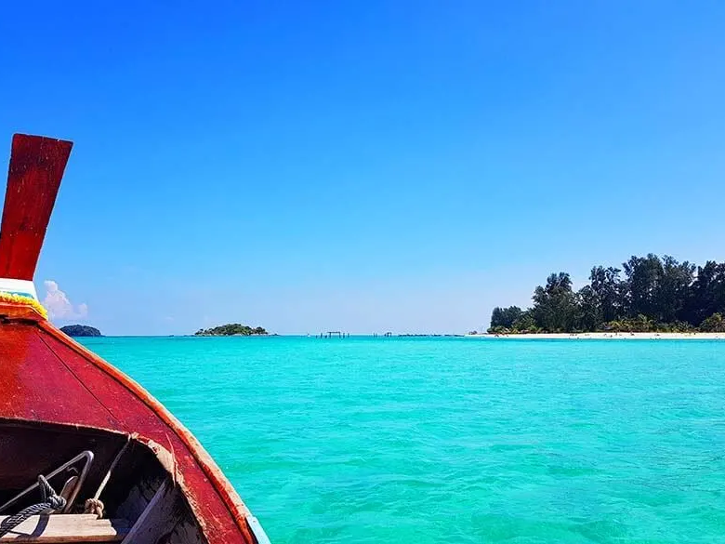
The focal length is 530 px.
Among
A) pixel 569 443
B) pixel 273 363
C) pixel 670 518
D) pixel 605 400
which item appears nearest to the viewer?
pixel 670 518

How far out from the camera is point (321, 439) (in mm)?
11950

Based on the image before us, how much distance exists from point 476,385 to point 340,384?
605 centimetres

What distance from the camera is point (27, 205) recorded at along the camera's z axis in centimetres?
400

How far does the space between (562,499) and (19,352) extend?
23.2 feet

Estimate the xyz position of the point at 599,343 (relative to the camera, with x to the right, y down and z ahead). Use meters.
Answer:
(31.32, 9.51, 70.50)

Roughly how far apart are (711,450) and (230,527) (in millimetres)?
11211

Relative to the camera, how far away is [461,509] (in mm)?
7319

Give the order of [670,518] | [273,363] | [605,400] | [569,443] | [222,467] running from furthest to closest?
[273,363]
[605,400]
[569,443]
[222,467]
[670,518]

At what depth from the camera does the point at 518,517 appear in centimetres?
696

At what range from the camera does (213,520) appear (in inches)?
102

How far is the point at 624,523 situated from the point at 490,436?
5458mm

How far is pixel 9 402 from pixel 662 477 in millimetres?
9268

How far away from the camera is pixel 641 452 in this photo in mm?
10502

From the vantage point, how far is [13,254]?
156 inches

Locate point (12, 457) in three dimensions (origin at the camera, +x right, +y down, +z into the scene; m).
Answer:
(-2.22, 1.18, 3.29)

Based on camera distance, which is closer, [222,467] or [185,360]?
[222,467]

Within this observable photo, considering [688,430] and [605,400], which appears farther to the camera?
[605,400]

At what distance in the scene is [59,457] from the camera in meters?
3.34

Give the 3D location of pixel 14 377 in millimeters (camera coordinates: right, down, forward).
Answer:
(-2253, 681, 3360)

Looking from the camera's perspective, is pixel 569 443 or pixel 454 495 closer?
pixel 454 495

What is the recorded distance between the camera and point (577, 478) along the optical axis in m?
8.66

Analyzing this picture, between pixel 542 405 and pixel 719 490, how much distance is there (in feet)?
29.8
